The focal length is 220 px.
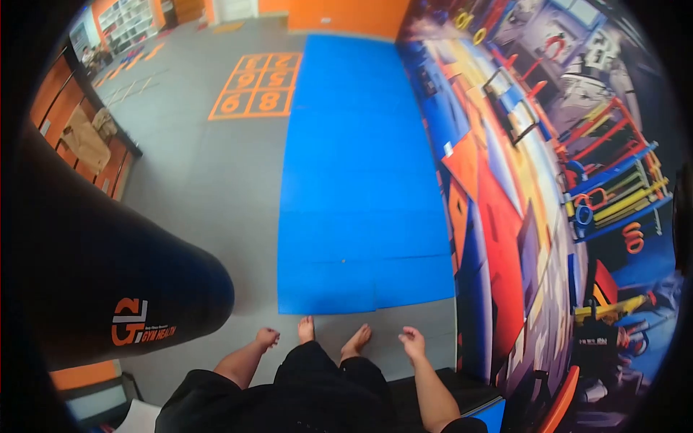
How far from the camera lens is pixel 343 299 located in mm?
1346

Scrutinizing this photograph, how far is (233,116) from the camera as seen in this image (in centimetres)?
159.7

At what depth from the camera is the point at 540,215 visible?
0.773m

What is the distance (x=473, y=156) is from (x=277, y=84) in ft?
6.335

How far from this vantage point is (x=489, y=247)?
1.164 metres

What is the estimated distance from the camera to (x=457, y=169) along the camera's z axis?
148.0 centimetres

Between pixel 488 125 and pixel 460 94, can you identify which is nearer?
pixel 488 125

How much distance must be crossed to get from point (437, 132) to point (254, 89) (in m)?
1.783

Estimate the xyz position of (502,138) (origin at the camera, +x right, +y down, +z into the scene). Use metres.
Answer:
(0.860, -0.460, 0.989)

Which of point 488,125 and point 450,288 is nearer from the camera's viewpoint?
point 488,125

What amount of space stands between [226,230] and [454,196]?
5.279 feet

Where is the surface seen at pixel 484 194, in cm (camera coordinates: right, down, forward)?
(84.2, -15.5, 122.0)

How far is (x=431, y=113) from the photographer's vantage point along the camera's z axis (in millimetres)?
1774

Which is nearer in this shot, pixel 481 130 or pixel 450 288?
pixel 481 130

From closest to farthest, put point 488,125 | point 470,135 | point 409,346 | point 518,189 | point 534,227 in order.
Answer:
point 409,346, point 534,227, point 518,189, point 488,125, point 470,135

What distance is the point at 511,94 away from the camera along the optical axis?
84.8 centimetres

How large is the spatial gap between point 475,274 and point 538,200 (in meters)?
0.672

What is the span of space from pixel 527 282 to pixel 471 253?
0.526 m

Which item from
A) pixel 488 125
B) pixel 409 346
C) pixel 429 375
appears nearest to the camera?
pixel 429 375

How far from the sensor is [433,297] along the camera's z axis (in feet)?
4.708

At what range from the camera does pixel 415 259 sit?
147.3 centimetres

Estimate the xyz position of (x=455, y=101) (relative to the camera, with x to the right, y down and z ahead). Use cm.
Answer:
(80.2, -91.3, 140.1)

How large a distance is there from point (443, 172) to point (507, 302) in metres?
1.105
